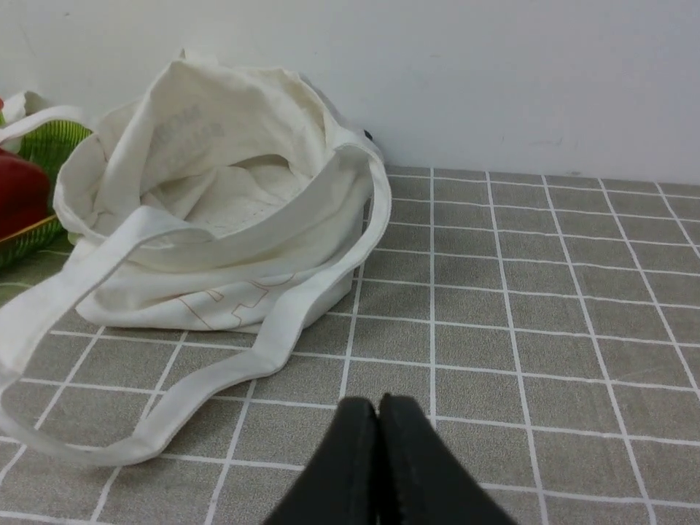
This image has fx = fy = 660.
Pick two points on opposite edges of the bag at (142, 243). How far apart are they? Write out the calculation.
Actual size ≈ 17.1 cm
Opposite edges: (60, 171), (282, 367)
Size in pixels = √((282 − 60)² + (367 − 171)²) = 296 px
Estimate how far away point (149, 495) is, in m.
0.284
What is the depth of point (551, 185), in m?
0.556
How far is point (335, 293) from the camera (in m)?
0.383
